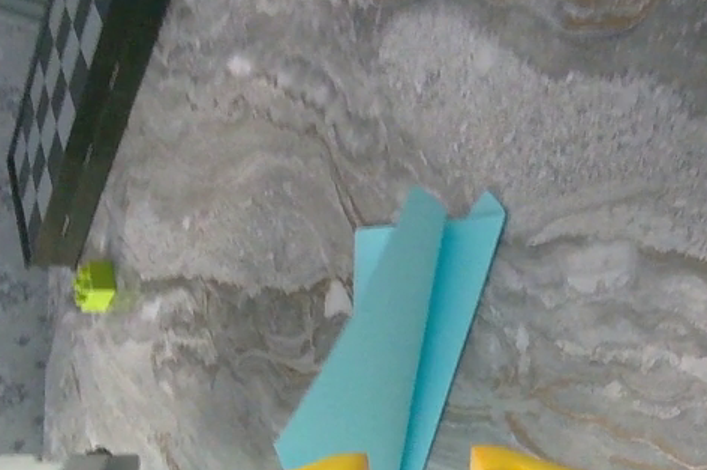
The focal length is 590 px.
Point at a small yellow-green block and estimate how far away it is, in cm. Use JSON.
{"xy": [93, 285], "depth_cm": 48.5}
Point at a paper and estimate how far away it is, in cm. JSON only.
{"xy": [376, 397], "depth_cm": 21.4}
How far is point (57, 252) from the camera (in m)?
0.56
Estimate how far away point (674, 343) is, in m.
0.17
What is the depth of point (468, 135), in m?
0.23
